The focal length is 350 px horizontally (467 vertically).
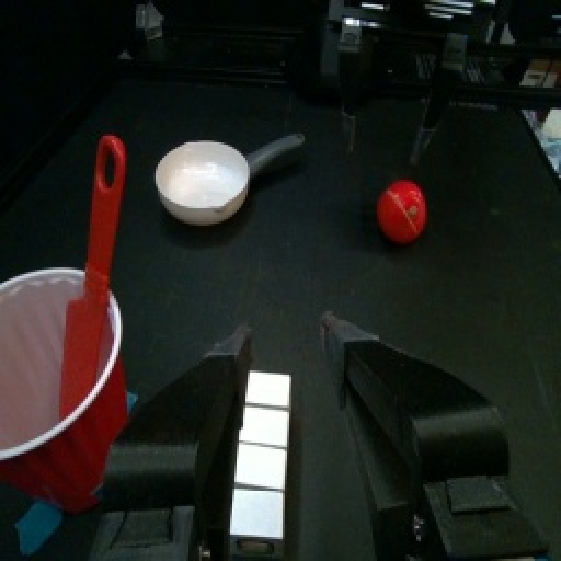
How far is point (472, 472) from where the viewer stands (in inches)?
2.80

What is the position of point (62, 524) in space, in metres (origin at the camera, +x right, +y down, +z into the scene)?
(-0.169, 0.140, 0.262)

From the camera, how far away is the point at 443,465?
71 millimetres

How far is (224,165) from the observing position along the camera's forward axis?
503 millimetres

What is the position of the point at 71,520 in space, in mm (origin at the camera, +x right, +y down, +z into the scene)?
(-163, 138, 264)

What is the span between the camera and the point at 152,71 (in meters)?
0.720

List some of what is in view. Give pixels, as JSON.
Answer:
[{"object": "red cup", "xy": [53, 384]}, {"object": "white blocks", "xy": [261, 450]}, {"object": "red spoon", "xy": [93, 275]}, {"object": "white pan", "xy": [202, 180]}]

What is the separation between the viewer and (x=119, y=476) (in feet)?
0.227

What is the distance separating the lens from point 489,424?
72 mm

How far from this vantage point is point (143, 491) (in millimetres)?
69

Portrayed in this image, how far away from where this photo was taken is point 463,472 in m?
0.071
